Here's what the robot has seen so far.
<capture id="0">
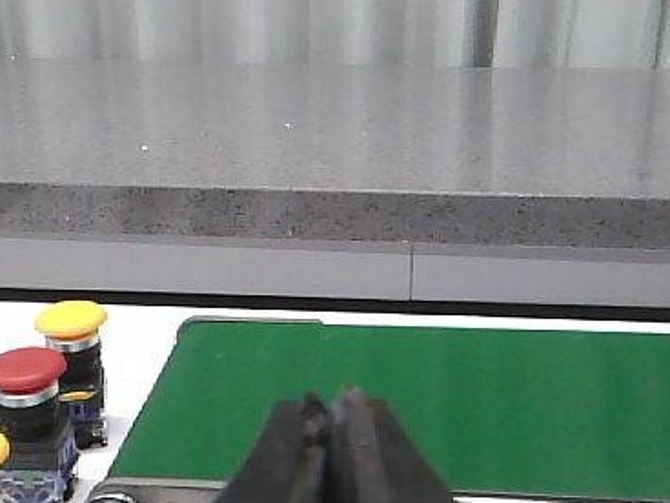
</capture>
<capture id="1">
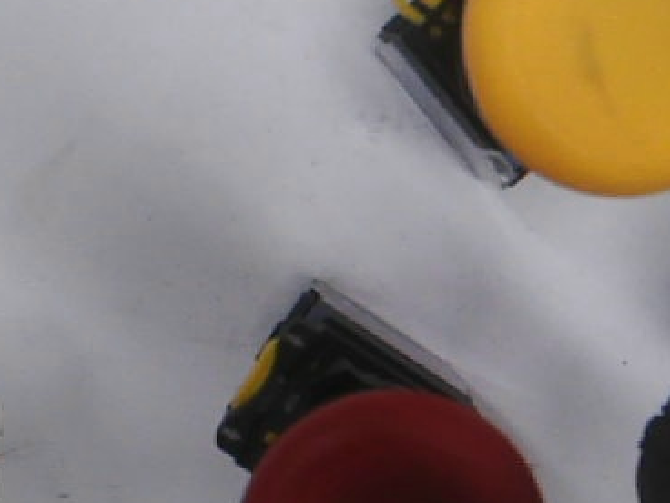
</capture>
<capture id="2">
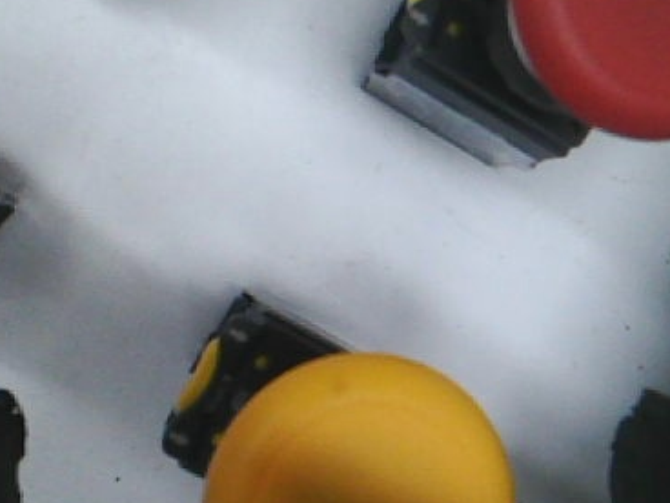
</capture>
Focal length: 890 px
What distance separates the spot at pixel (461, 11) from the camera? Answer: 0.144 meters.
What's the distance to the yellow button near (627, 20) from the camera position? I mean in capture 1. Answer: 0.101 meters.
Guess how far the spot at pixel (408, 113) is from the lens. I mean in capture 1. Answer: 0.176 meters.
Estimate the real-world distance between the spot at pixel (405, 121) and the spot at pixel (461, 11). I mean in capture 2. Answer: 0.042 meters.
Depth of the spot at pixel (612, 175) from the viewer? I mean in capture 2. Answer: 0.193 meters.
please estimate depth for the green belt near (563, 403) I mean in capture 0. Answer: 0.409 meters.
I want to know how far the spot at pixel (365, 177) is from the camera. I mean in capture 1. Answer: 0.177 meters.
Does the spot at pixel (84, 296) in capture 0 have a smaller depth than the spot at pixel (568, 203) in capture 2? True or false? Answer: False.
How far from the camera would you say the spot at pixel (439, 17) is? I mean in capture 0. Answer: 1.131 meters.
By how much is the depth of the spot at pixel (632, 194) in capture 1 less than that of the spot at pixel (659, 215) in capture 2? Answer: 0.088 meters.
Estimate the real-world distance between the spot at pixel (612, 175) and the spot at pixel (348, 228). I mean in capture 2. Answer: 0.059 meters.
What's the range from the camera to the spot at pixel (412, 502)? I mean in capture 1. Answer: 0.107 meters.
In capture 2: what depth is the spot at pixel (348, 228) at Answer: 0.182 meters.
